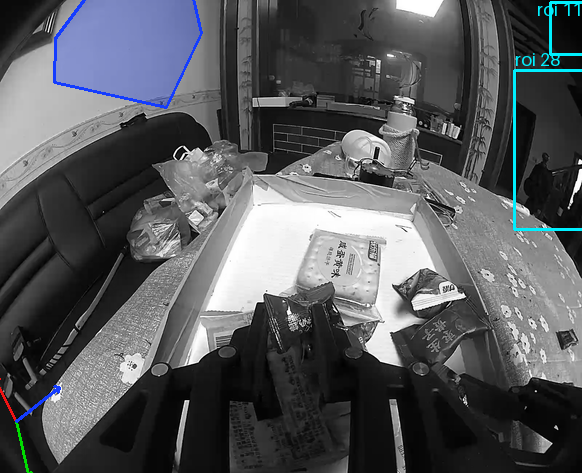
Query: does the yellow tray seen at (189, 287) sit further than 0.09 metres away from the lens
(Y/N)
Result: Y
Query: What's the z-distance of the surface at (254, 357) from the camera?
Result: Roughly 0.078 metres
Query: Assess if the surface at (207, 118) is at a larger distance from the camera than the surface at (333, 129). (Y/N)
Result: Y
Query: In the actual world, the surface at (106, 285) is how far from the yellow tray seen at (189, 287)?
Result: Roughly 0.748 metres
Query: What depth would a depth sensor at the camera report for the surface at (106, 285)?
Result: Roughly 0.606 metres
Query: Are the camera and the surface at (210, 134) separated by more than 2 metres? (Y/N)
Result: N
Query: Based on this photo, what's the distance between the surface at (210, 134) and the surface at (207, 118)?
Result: Roughly 0.129 metres
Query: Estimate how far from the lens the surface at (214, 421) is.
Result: Roughly 0.046 metres
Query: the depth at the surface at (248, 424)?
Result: Roughly 0.094 metres
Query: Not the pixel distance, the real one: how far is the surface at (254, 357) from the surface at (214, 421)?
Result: Roughly 0.033 metres
